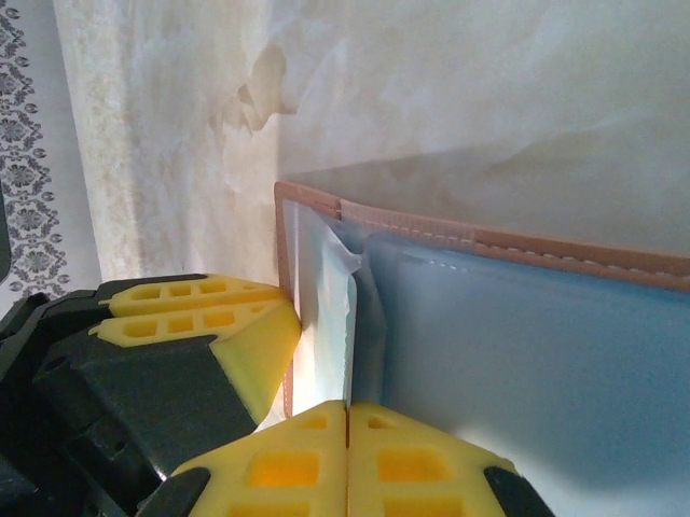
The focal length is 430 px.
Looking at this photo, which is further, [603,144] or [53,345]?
[53,345]

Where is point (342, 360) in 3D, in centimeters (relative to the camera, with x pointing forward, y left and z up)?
(12.2, 0.1, -2.8)

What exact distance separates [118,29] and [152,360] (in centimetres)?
30.1

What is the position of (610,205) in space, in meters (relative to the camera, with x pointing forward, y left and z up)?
(0.075, -0.047, 0.010)

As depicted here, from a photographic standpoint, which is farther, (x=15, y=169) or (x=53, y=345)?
(x=15, y=169)

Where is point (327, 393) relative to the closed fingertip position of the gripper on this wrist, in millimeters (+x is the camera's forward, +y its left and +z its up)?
(47, 7, -8)

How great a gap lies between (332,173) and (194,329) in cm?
6.6

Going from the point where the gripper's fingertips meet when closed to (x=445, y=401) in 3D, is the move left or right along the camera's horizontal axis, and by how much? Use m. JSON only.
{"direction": "right", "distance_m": 0.024}

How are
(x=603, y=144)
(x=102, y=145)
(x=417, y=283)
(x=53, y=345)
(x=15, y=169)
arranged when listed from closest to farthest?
(x=603, y=144)
(x=417, y=283)
(x=53, y=345)
(x=102, y=145)
(x=15, y=169)

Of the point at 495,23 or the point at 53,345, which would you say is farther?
the point at 53,345

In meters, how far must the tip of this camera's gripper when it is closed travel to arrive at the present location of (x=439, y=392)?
0.027

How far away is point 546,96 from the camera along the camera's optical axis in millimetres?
80

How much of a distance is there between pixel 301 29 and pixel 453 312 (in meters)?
0.103

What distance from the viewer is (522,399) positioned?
88 mm

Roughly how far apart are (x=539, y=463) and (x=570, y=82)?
76 millimetres

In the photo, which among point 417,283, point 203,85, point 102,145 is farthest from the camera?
point 102,145

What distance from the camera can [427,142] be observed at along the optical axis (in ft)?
0.343

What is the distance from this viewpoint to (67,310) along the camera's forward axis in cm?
14.2

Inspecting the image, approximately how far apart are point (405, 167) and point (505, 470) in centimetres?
7.5

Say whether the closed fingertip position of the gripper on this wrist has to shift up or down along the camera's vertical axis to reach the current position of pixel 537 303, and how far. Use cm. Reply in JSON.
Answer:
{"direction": "up", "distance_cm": 2.7}

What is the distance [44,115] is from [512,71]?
2.258 feet

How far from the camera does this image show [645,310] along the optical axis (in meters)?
0.069

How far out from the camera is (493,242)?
9.1 cm

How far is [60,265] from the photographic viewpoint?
0.603 meters

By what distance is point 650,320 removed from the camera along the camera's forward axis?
0.225 ft

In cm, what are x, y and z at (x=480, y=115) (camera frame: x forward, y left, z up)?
(9.2, -2.9, 3.2)

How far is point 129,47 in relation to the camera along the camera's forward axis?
0.964 ft
